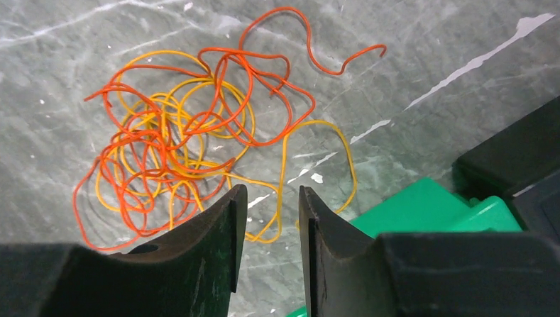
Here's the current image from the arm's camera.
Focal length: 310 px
measured depth of the point at (52, 14) (centimeters): 20.9
the point at (115, 64) ↔ the point at (243, 196) distance (centimeters): 14.5
the point at (243, 196) distance from viewpoint (centimeters): 14.6
d(the point at (228, 128), the point at (386, 306)) (centimeters): 18.2
depth of the point at (115, 64) (centimeters): 21.3
